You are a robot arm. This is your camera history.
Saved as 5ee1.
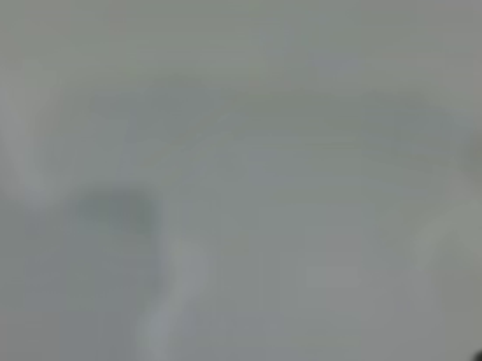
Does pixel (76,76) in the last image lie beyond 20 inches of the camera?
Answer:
no
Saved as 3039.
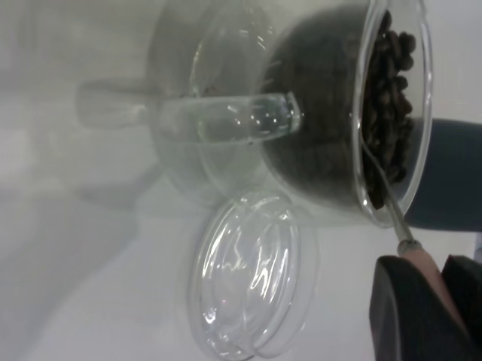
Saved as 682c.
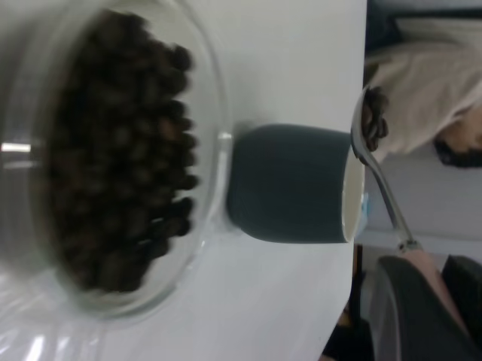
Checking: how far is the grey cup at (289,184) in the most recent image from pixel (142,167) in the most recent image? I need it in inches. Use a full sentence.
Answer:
A string stretched from the grey cup at (289,184) in the most recent image to pixel (142,167) in the most recent image would measure 7.7 inches.
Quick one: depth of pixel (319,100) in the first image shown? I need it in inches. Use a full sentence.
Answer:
The depth of pixel (319,100) in the first image shown is 9.5 inches.
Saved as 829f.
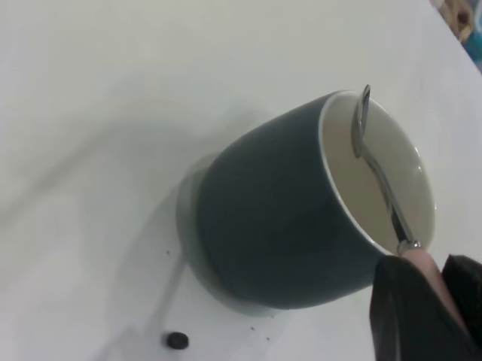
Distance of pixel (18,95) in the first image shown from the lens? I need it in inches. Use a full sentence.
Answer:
The z-distance from the camera to pixel (18,95) in the first image shown is 8.0 inches.
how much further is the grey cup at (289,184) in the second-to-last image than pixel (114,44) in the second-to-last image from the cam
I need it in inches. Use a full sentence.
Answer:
Taking pixel (114,44) in the second-to-last image as the reference, the grey cup at (289,184) in the second-to-last image is farther away by 8.0 inches.
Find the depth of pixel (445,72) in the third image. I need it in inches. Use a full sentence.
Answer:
As far as I can tell, pixel (445,72) in the third image is 46.4 inches from the camera.
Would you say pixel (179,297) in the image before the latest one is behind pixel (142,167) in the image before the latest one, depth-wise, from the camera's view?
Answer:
yes
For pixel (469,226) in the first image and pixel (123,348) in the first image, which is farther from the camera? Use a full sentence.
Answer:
For pixel (469,226) in the first image versus pixel (123,348) in the first image, the deeper object is pixel (469,226) in the first image.
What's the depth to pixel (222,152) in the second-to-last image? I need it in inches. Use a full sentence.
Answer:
Pixel (222,152) in the second-to-last image sits 13.6 inches from the camera.
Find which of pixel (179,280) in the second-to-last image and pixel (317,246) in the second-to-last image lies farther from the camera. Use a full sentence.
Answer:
When pixel (179,280) in the second-to-last image and pixel (317,246) in the second-to-last image are compared by camera distance, the farther is pixel (317,246) in the second-to-last image.
